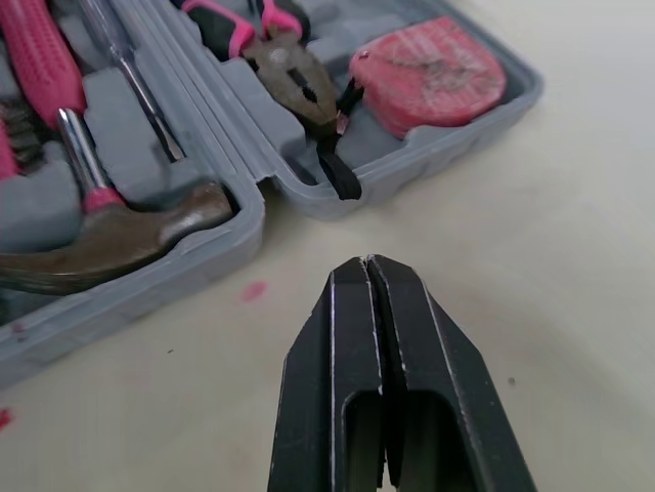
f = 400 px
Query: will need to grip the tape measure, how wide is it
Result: 58 mm
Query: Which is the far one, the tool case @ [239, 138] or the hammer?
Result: the tool case
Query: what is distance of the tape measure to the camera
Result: 166 mm
